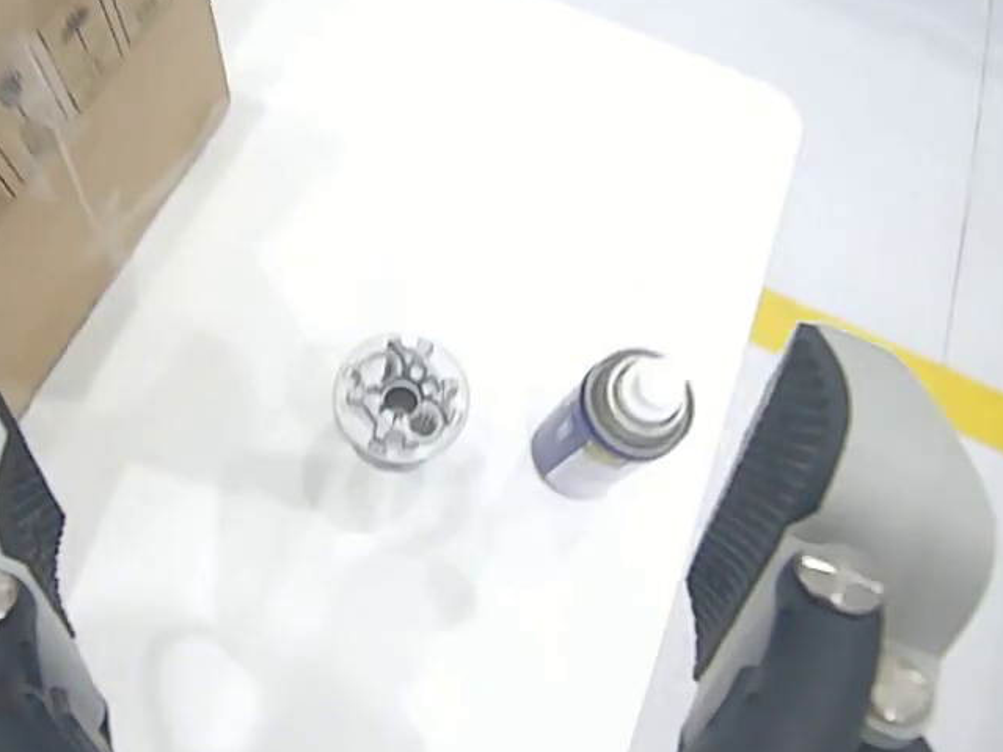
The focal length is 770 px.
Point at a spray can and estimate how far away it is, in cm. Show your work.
Pixel: (628, 410)
Edge pixels: (582, 382), (638, 465)
Size in the image = √((638 - 582)² + (465 - 382)²) = 100 px
Real size ≈ 3.9 cm
Depth = focal length × real size / size in the image = 770 × 3.9 / 100 = 30.0 cm
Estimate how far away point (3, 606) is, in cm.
7.9
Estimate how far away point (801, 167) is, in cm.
123.5
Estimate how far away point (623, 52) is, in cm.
48.0
